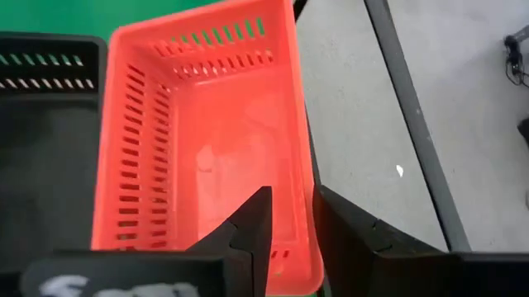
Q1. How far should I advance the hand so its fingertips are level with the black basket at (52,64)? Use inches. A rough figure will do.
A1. About 4 inches along the axis.

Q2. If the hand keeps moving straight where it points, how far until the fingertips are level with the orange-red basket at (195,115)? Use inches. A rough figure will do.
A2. Roughly 4 inches.

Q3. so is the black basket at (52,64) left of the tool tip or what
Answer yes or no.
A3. yes

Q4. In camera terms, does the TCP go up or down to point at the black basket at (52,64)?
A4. It has to go up to point at the black basket at (52,64).

